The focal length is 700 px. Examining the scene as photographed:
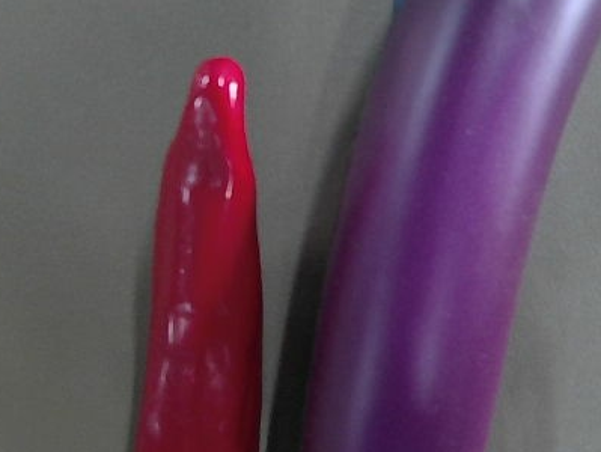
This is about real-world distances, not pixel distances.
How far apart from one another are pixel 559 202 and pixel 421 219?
0.05 metres

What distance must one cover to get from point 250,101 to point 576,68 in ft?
0.26

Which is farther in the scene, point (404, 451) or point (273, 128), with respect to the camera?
point (273, 128)

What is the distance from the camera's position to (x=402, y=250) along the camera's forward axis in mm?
138

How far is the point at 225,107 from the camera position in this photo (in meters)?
0.15

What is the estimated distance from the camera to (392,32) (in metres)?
0.15

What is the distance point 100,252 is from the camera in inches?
7.17

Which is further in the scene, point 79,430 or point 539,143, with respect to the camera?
point 79,430

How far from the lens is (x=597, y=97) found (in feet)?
0.56

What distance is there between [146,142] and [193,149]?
35 millimetres

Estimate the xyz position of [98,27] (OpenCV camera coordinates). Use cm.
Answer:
(-5.2, -5.1, 18.2)

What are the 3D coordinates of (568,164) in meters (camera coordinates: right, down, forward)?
(0.067, -0.015, 0.171)

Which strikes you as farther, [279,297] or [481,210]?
[279,297]

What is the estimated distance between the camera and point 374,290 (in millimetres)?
140

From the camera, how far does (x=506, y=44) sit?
0.447 ft

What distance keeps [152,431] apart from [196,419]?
1.1cm

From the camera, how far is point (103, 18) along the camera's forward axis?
182 mm

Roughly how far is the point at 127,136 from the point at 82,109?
0.01 meters

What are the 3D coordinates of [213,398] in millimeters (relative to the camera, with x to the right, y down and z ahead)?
(-19, 38, 156)

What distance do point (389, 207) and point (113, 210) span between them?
7.8 centimetres

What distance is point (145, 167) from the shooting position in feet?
0.59
